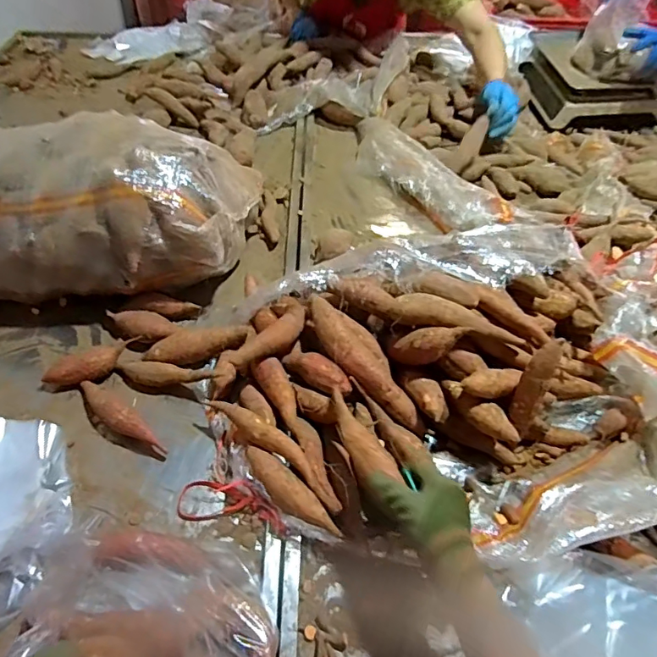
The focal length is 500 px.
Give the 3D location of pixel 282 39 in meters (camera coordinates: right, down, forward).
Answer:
(-0.145, -0.859, 1.545)

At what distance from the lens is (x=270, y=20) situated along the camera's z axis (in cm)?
151.7

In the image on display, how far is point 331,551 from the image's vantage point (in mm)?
602

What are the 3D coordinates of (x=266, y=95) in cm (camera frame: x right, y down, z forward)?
(-16.6, -59.7, 131.9)

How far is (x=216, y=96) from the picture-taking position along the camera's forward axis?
1375 mm

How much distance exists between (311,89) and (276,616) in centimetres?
119.3

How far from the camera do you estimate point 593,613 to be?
56.2 cm

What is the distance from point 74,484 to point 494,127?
42.06 inches

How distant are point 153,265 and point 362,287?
336 millimetres

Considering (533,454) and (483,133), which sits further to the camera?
(483,133)

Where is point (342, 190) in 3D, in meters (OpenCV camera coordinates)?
(0.027, -0.306, 1.144)

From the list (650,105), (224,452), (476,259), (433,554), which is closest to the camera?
(433,554)

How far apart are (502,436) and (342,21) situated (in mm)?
1244

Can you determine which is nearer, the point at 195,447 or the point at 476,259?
the point at 195,447

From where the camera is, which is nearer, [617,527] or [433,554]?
[433,554]

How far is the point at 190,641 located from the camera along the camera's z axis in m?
0.493

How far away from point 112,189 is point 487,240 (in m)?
0.565

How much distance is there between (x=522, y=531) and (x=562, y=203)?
0.721m

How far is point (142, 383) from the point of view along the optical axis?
2.396 feet

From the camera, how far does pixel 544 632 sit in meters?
0.540

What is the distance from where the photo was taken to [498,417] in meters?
0.650

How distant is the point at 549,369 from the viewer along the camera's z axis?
62.1cm

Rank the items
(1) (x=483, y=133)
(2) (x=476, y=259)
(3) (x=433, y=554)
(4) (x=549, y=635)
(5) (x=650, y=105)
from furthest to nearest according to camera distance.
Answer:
(5) (x=650, y=105) → (1) (x=483, y=133) → (2) (x=476, y=259) → (4) (x=549, y=635) → (3) (x=433, y=554)
